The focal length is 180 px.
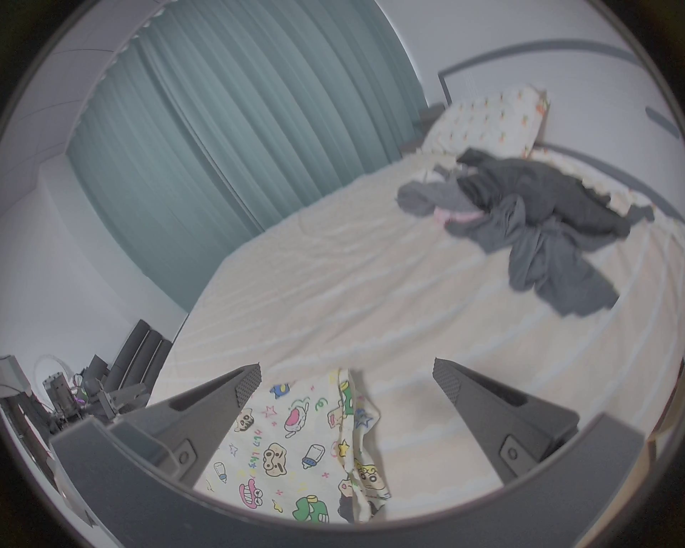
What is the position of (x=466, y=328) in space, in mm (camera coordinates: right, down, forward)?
(179, 76, 229)

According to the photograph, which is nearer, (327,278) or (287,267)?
(327,278)

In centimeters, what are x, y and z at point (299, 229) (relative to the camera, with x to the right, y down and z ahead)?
(-21.1, -22.4, 88.9)

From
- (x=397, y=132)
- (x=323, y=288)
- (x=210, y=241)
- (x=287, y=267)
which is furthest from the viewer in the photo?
(x=210, y=241)

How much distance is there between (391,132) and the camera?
1.24 meters

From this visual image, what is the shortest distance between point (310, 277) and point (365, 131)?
4.234ft

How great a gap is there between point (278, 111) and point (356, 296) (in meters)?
1.43

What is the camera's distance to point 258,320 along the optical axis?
0.49m

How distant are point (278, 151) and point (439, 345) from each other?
59.47 inches

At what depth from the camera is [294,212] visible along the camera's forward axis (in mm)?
1469

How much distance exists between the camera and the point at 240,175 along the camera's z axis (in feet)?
4.02

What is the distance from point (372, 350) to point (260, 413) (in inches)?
8.29

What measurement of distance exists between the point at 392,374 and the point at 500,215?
0.35 m

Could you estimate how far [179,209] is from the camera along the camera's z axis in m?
1.29

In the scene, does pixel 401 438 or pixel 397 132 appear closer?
pixel 401 438

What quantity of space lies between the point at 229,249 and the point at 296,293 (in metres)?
1.50

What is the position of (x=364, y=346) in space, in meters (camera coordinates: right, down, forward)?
(0.036, 0.117, 0.288)

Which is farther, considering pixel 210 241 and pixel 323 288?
pixel 210 241

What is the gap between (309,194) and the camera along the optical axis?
1404mm

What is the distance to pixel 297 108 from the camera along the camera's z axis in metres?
1.01

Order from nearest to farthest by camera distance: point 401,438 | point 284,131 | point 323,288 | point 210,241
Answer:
1. point 401,438
2. point 323,288
3. point 284,131
4. point 210,241

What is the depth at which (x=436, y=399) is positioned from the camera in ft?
0.61

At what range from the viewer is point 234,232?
151.1 centimetres
